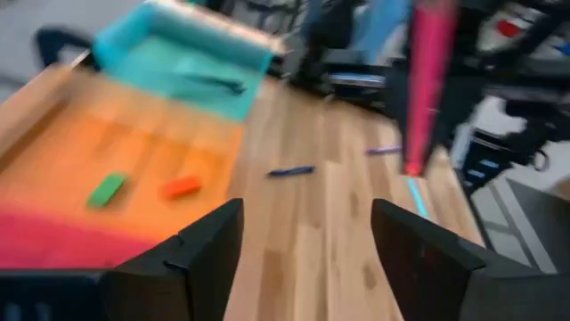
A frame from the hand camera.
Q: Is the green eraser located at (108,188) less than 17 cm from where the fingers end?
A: No.
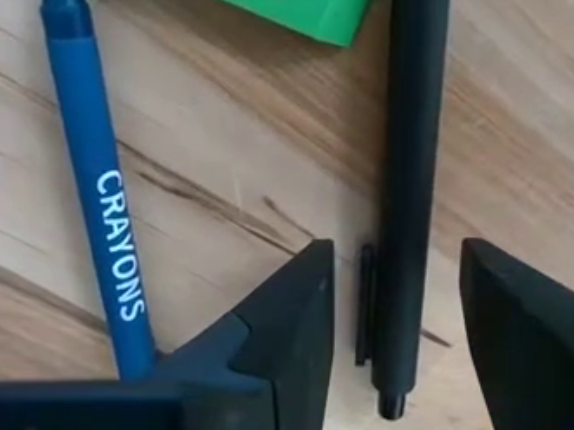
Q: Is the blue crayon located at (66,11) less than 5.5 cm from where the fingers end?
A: No.
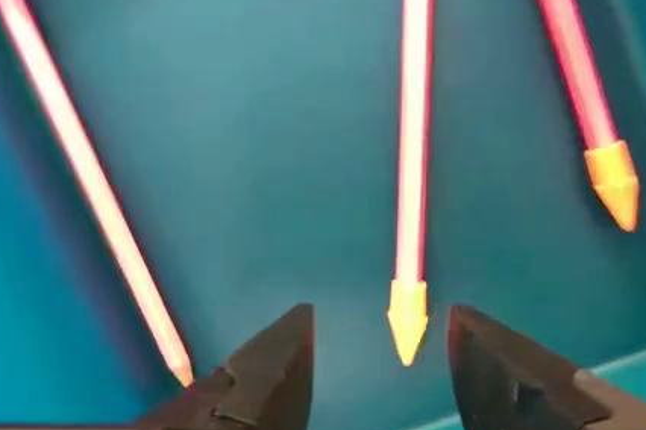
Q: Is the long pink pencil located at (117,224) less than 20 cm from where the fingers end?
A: Yes.
